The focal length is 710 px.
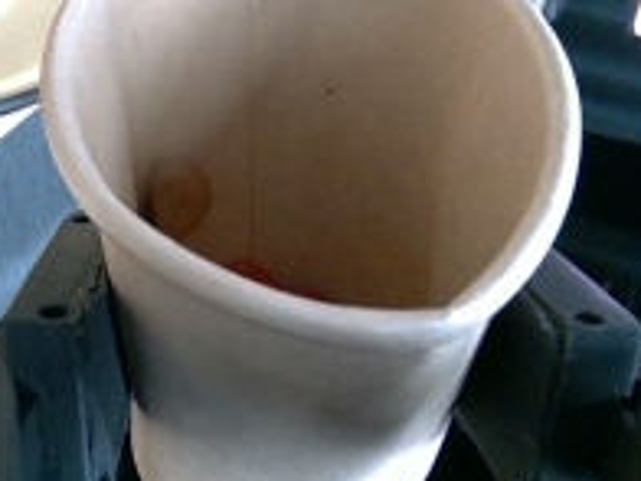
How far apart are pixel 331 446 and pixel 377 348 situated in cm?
2.0

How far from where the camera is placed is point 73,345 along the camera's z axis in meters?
0.073

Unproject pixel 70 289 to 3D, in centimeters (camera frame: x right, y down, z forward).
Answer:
(-2.9, 0.6, 7.9)

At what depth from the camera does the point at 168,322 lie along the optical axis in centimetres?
6.9

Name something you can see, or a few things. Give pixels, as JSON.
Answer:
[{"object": "paper cup", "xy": [322, 269]}]

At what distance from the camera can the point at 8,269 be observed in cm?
128.9

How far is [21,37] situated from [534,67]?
0.119 metres

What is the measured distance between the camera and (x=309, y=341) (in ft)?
0.207

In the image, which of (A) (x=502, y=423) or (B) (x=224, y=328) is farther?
(A) (x=502, y=423)

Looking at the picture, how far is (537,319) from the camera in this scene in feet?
0.264

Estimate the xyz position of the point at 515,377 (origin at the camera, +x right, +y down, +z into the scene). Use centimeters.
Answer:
(2.2, 1.6, 8.6)

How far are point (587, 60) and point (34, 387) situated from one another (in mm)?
2124

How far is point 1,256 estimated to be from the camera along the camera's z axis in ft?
4.147

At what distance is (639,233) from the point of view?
4.111 ft

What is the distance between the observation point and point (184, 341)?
0.230 ft
